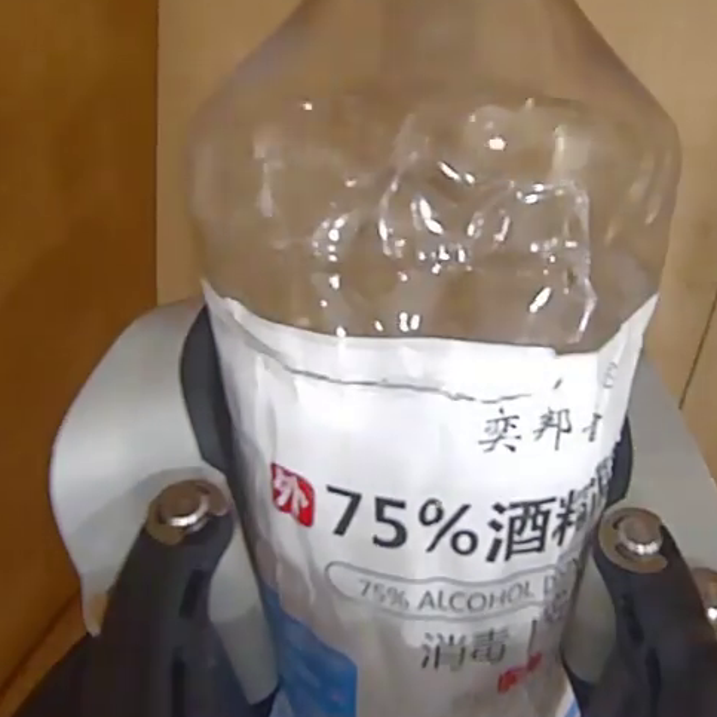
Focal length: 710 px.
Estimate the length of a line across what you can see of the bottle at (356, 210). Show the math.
Physical size ≈ 6.1 cm
Edge pixels: (188, 180), (661, 265)
Size in the image = √((661 - 188)² + (265 - 180)²) = 481 px
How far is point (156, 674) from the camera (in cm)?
7.5
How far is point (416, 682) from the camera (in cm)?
9.9
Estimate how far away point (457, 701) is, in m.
0.102
